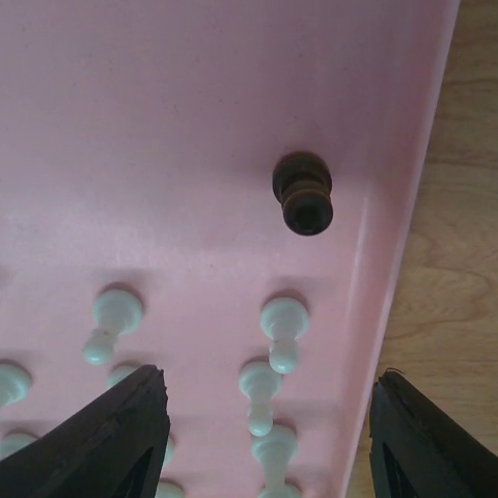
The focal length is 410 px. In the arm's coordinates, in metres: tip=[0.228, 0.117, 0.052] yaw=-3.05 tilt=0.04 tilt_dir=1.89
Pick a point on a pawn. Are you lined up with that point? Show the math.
Pawn: at (8, 383)
Spot straight below the gripper: (272, 298)
Error right in the image: about -0.094 m
Error up in the image: about -0.036 m
Image right, in the arm's axes = (cos(yaw), sin(yaw)) = (cos(-3.05), sin(-3.05)) = (-0.996, -0.091)
Image up, in the arm's axes = (-sin(yaw), cos(yaw)) = (0.091, -0.996)
Move = error right * image right + error up * image up = -0.094 * (-0.996, -0.091) + (-0.036) * (0.091, -0.996) = (0.090, 0.044) m
Goal = tip + move = (0.228, 0.117) + (0.090, 0.044) = (0.318, 0.161) m
Distance to move = sqrt(0.090^2 + 0.044^2) = 0.100 m
Lined up (within 0.02 m)? 0.100 >= 0.02, so no
